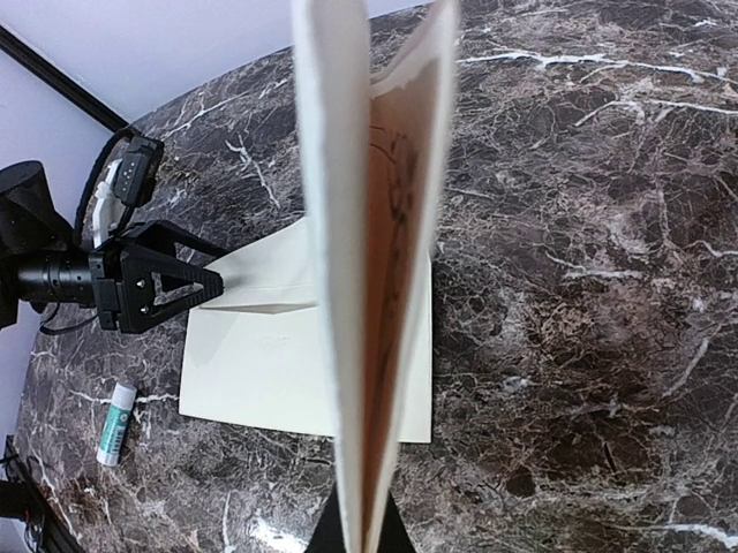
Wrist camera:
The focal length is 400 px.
The 3D distance between the spot at (99, 95) and the spot at (472, 345) comes to 887 mm.
The spot at (99, 95) is at a depth of 670 mm.
The spot at (472, 345) sits 222 mm from the camera.
The distance between the lens and the spot at (47, 74) is 577 mm.
